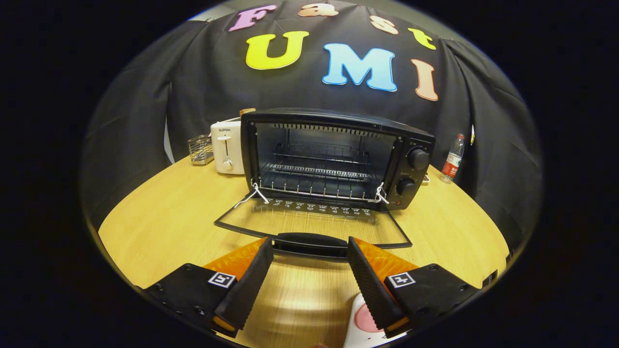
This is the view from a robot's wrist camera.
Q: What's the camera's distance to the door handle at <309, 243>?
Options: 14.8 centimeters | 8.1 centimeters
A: 14.8 centimeters
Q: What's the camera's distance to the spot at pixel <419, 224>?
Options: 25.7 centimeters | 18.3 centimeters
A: 25.7 centimeters
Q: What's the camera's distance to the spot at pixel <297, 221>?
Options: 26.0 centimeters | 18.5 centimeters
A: 26.0 centimeters
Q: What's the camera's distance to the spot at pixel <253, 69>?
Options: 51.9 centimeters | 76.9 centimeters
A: 51.9 centimeters
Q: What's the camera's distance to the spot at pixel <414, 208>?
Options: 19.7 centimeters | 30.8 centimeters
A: 30.8 centimeters
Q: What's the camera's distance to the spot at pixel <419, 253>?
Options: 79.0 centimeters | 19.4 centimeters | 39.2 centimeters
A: 19.4 centimeters
